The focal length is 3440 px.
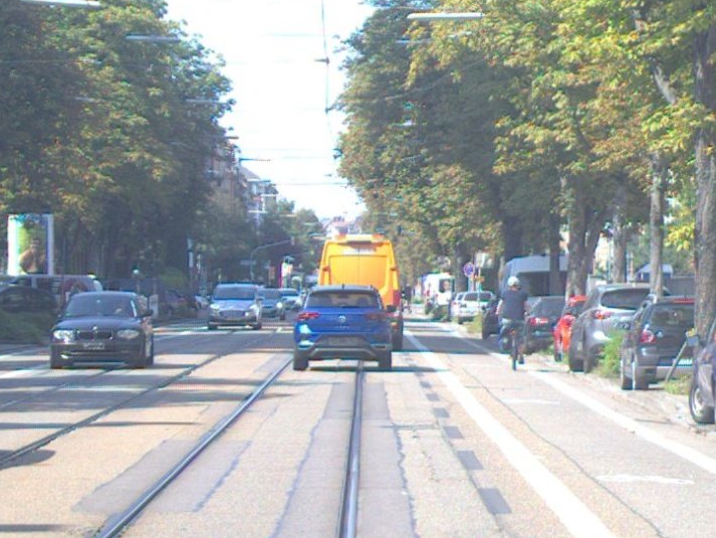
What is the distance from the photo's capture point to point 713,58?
49975 mm

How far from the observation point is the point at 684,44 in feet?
161

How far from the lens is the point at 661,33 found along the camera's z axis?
49.8 meters

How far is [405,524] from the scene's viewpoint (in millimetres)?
22343
